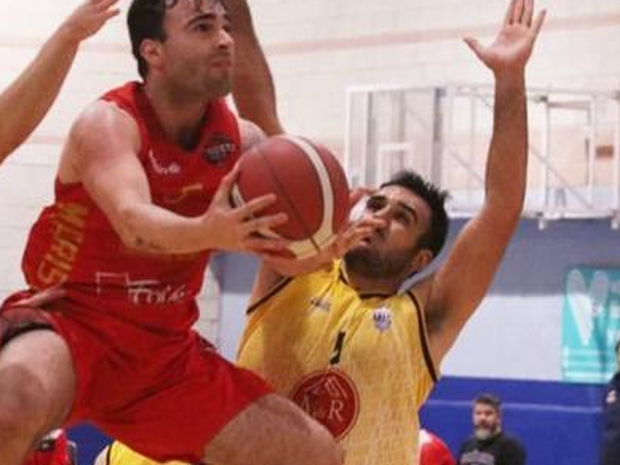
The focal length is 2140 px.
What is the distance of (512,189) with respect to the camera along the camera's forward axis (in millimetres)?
6288

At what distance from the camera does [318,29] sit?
834 inches

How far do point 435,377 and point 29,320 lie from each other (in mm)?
1527

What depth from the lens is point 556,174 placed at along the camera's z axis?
60.9 feet

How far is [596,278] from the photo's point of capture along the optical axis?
18.6m

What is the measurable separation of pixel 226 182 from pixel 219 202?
0.07 m

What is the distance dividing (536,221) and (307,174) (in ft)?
45.9

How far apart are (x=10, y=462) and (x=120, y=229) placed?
0.63m

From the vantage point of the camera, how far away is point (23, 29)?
21739mm

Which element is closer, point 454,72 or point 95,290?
point 95,290

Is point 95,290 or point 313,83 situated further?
point 313,83

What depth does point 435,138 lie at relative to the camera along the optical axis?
18.5 meters

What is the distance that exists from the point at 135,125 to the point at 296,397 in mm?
1119

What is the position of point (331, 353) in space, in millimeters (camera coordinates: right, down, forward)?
(62, 352, 6214)

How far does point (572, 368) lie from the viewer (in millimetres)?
18726

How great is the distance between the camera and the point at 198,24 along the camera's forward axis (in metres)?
5.67

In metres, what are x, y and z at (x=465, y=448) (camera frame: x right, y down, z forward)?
(1.13, 1.56, 15.54)

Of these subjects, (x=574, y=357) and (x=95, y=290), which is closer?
(x=95, y=290)

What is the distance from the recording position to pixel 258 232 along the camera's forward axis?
16.5ft

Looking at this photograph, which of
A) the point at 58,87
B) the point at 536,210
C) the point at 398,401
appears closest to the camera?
the point at 58,87

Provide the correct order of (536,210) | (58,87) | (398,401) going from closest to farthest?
(58,87), (398,401), (536,210)

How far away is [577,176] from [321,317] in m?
12.7

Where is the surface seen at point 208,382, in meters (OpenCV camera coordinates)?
(-0.27, 0.39, 5.62)
